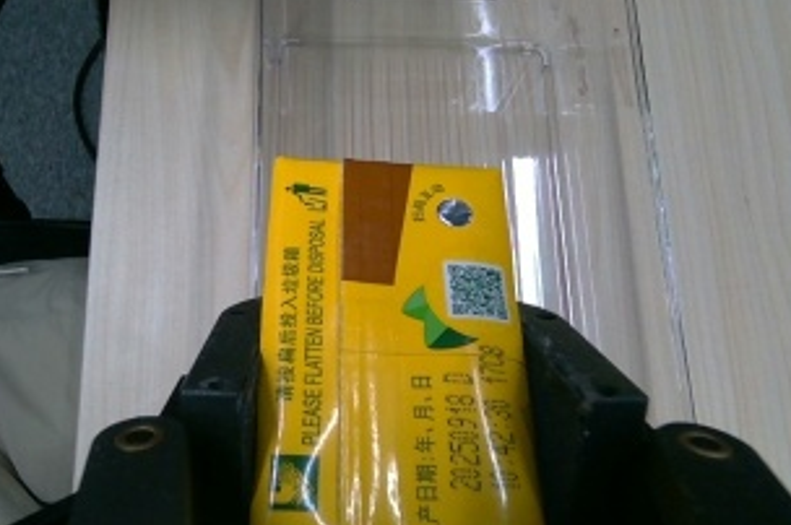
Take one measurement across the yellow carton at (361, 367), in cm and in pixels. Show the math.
True span ≈ 3.4 cm
Endpoints: (262, 364), (525, 373)
Apparent span = √((525 - 262)² + (373 - 364)²) = 263 px
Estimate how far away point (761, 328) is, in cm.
28.4
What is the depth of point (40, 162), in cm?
96.6
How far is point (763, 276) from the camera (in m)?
0.291
